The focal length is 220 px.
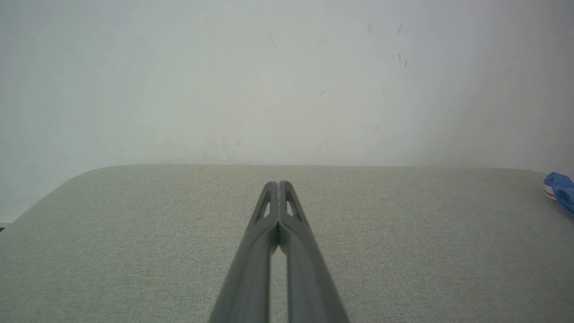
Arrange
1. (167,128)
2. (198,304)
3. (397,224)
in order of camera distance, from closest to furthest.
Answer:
(198,304)
(397,224)
(167,128)

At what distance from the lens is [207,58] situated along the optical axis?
1.549 ft

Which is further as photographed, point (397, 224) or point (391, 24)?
point (391, 24)

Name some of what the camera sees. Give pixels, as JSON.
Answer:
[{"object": "garment", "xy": [560, 188]}]

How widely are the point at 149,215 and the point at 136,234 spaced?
0.04m

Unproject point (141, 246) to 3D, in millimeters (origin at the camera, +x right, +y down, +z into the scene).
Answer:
(-171, 108, 258)

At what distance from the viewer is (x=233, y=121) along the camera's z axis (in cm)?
54.5

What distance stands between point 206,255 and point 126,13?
1.598 feet

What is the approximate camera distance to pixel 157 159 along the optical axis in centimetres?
58.9

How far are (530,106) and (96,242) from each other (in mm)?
955

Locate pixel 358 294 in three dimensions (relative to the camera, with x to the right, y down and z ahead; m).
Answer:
(0.070, 0.136, 0.212)

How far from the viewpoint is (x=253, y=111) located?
1.754 ft

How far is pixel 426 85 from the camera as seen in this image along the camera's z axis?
0.52m

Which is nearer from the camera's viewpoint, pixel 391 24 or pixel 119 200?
pixel 119 200

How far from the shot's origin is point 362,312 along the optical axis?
0.651ft

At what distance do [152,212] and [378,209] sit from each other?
322mm

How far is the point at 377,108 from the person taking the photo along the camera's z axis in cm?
54.2

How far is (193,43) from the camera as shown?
45.7 centimetres
